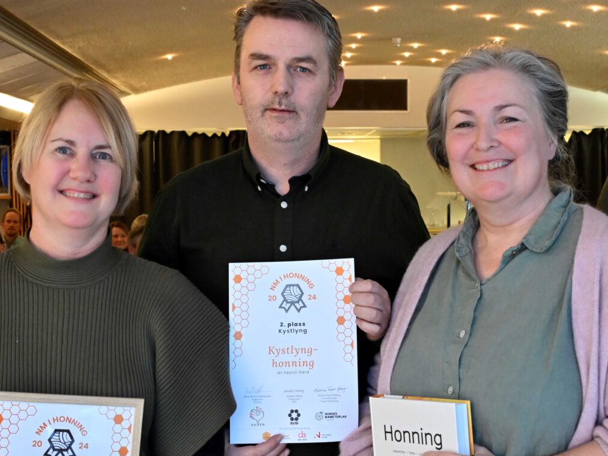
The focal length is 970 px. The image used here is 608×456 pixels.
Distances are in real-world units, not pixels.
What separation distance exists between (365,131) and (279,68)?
13693 mm

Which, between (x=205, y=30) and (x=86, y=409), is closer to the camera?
(x=86, y=409)

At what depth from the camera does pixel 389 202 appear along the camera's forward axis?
2.33 m

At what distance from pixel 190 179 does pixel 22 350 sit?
0.75 m

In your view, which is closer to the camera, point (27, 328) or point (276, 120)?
point (27, 328)

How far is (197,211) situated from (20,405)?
0.77 m

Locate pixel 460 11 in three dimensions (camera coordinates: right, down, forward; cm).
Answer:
(188, -260, 1177)

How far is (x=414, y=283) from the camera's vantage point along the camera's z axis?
6.54ft

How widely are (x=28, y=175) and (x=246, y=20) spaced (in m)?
0.66

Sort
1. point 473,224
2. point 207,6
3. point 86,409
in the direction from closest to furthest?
point 86,409 → point 473,224 → point 207,6

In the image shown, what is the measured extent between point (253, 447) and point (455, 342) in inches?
19.6

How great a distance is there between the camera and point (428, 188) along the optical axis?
15936mm

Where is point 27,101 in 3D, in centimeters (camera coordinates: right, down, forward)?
(-394, -179, 1388)

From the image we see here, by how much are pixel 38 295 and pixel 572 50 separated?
12.8 meters

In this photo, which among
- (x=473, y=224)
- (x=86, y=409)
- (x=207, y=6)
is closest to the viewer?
(x=86, y=409)

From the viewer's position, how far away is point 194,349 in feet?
6.10

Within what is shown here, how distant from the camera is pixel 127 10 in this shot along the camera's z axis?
10410 millimetres

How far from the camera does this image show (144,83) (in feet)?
51.2

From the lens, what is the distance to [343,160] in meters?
2.37

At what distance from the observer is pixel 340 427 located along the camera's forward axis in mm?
2018

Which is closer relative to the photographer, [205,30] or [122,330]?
[122,330]

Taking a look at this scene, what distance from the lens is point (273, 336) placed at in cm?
202

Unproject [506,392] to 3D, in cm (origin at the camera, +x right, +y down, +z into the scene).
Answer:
(37, 30, 174)
